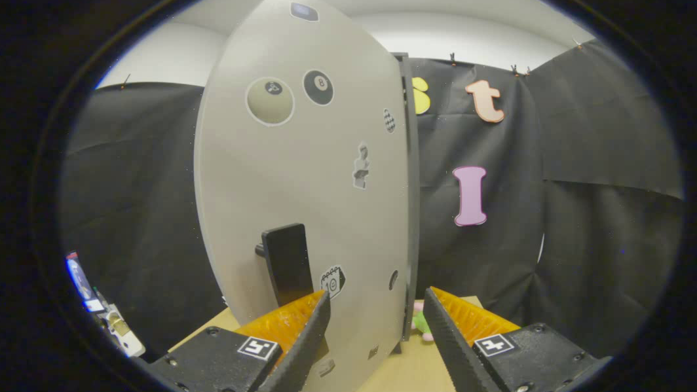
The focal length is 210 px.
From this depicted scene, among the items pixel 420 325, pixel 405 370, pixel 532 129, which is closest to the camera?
pixel 405 370

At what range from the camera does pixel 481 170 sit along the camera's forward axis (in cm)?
79.5

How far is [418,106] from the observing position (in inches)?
33.30

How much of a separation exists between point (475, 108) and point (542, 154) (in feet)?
1.392

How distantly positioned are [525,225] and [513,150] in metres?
0.413

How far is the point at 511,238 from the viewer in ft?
2.551

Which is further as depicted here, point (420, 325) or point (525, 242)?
point (525, 242)

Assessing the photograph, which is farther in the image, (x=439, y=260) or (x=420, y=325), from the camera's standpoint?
(x=439, y=260)

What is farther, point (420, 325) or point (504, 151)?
point (504, 151)

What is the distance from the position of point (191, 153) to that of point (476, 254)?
1.537 m

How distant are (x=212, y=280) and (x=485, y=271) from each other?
1407 mm

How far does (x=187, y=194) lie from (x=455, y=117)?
133.8 centimetres

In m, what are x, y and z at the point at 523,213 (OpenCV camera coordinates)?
(0.805, 0.072, 0.754)

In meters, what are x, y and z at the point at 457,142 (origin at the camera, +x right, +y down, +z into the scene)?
(0.460, -0.275, 0.817)

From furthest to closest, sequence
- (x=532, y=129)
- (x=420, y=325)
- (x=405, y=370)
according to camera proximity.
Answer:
(x=532, y=129)
(x=420, y=325)
(x=405, y=370)

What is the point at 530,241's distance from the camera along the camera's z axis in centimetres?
73.9

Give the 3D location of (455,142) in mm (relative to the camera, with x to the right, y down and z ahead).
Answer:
(452, -274, 820)

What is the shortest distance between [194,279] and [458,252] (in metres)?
1.321

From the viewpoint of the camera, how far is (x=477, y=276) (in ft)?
2.743

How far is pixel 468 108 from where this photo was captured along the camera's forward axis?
0.790 metres

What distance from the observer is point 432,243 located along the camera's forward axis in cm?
87.5

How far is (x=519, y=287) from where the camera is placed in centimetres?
75.2

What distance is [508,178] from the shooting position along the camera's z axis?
0.770 m
